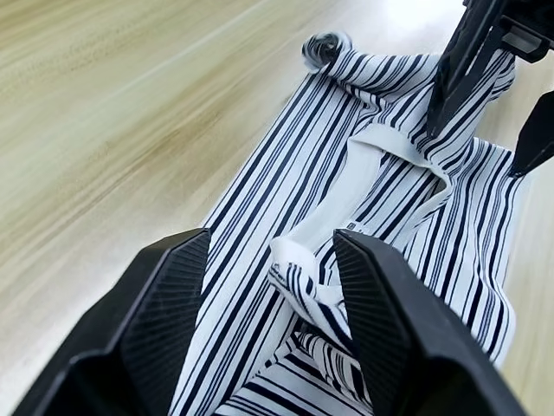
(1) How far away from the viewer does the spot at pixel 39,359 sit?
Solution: 0.128 m
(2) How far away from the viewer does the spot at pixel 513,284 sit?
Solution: 0.203 m
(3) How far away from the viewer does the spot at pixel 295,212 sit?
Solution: 0.183 m
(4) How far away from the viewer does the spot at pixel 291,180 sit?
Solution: 0.194 m
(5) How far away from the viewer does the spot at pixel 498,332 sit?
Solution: 0.166 m
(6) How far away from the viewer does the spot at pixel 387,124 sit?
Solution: 0.206 m
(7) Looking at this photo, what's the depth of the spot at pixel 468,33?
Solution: 0.150 m
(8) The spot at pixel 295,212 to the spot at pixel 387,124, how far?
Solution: 0.104 m
